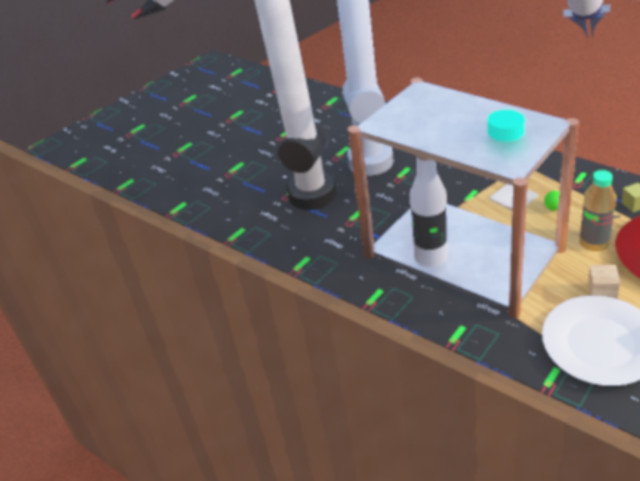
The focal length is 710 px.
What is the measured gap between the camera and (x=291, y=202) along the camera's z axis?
4.686ft

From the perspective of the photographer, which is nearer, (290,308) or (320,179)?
(290,308)

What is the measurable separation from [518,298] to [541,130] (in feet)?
0.87

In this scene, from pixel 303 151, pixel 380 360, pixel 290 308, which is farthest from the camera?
pixel 303 151

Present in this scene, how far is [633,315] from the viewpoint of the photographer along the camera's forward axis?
107.8 cm

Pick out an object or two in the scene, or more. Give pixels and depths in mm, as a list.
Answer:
- bottle [429,215]: 1155 mm

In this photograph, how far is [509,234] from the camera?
1265mm

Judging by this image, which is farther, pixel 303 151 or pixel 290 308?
pixel 303 151

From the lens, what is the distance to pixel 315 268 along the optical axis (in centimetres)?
128.8

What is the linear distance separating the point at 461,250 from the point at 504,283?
0.11m

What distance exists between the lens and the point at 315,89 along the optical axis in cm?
180.2

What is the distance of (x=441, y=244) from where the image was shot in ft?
3.94

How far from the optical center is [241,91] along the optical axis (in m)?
1.84

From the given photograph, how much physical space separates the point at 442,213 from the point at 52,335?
99.1 cm

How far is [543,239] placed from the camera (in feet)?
4.08

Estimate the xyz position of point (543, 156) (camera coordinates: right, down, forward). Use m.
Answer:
(0.326, -0.123, 1.008)

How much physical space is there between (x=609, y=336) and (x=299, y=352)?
481 millimetres

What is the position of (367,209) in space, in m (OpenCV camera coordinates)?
(0.081, -0.053, 1.219)
